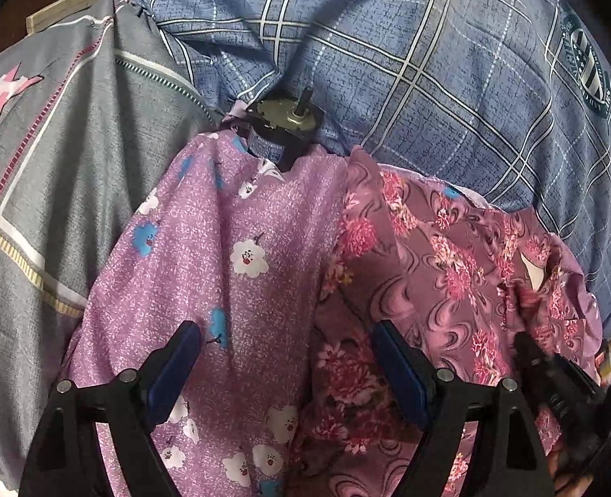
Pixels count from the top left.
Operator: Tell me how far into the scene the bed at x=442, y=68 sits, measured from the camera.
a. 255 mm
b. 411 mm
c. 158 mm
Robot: c. 158 mm
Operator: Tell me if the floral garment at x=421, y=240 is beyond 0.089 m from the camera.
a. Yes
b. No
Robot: a. Yes
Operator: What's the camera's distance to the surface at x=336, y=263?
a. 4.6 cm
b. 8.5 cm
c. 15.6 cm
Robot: c. 15.6 cm
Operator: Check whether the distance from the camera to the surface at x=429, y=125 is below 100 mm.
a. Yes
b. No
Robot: b. No
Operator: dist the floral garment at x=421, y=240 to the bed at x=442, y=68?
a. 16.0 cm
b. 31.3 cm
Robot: a. 16.0 cm
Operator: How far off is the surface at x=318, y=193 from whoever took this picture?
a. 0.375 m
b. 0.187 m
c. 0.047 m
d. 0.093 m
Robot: b. 0.187 m
